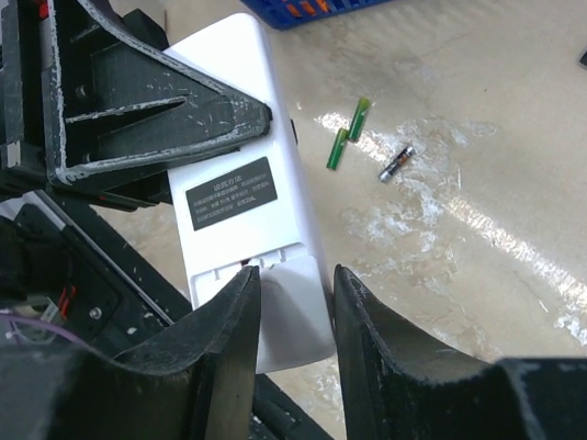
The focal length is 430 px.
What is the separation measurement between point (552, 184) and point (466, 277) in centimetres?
11.2

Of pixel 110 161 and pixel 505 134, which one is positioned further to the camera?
pixel 505 134

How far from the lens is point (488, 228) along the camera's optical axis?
1.293 ft

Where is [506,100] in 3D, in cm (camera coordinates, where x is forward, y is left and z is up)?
(39.8, -19.9, 11.2)

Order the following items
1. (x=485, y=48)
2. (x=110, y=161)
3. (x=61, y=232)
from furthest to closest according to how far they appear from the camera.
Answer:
(x=61, y=232) → (x=485, y=48) → (x=110, y=161)

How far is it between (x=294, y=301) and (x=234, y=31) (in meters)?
0.107

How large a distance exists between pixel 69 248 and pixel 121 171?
1.429ft

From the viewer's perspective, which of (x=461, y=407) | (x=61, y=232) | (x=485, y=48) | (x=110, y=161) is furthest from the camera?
(x=61, y=232)

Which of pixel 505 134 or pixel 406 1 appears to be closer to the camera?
pixel 505 134

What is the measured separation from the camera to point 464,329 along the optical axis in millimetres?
394

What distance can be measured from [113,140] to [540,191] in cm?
36.1

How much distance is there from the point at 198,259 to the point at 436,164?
0.313 m

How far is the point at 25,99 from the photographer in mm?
171

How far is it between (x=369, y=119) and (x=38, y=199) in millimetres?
441

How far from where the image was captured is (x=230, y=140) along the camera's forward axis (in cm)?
15.6

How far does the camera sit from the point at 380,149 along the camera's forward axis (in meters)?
0.433

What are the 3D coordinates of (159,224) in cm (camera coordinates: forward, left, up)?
(51.1, 15.8, -0.5)

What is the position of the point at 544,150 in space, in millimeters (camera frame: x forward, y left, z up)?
(384, -227, 63)

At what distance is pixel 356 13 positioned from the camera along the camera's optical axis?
454mm

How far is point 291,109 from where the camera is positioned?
0.468 metres

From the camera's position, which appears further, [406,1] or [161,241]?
[161,241]

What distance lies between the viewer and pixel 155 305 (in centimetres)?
50.6

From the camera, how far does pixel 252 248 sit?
155mm
